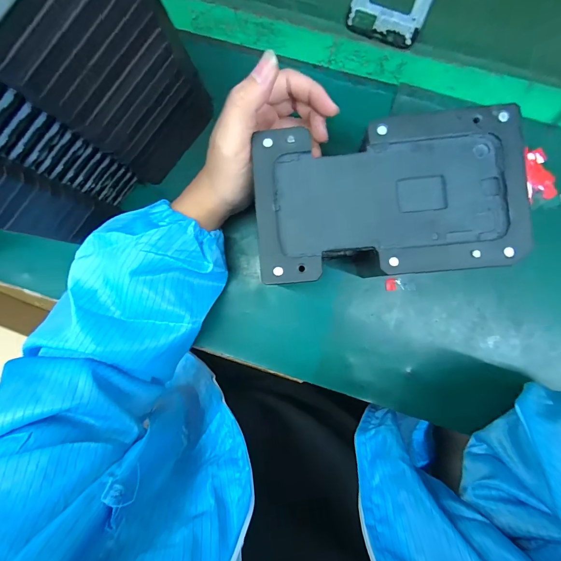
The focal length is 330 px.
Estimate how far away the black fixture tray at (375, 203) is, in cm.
23.4
